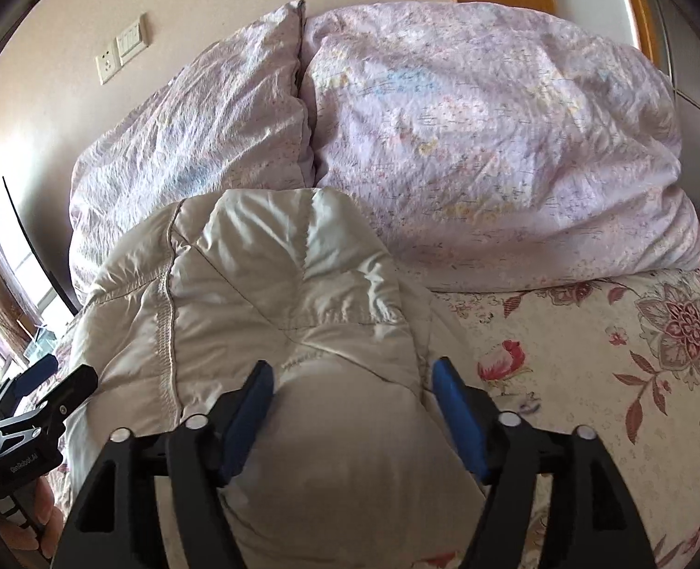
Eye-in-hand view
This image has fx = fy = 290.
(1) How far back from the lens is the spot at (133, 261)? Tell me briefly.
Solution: About 0.169m from the camera.
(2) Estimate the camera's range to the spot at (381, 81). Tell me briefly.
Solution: Roughly 0.223m from the viewpoint.
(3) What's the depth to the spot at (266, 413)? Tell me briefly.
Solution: Around 0.103m.
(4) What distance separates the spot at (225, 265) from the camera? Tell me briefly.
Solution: Somewhere near 0.159m.
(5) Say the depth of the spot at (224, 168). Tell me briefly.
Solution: I'd estimate 0.273m.
